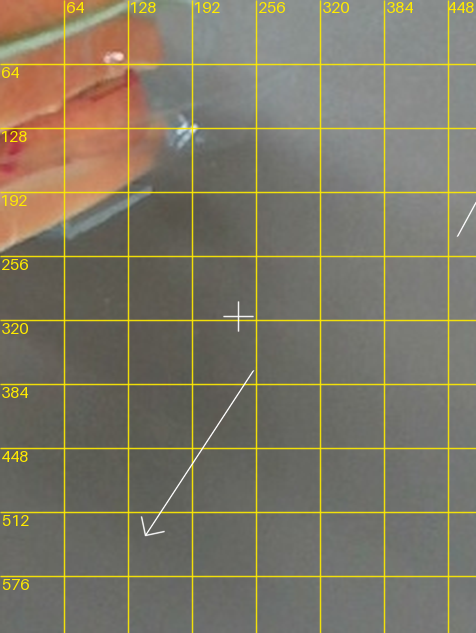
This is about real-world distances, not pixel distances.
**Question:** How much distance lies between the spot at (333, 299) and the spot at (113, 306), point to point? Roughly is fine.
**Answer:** 89 millimetres

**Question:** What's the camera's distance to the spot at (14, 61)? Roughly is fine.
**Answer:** 129 millimetres

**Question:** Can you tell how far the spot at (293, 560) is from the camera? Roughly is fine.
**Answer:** 375 millimetres

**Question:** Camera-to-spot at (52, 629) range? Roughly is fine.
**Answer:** 385 millimetres

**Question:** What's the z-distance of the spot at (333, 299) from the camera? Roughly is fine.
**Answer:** 354 millimetres

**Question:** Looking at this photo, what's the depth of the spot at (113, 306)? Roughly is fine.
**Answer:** 358 millimetres

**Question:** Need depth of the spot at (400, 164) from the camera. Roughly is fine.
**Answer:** 343 millimetres

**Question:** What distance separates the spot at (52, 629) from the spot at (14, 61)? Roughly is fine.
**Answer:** 312 millimetres

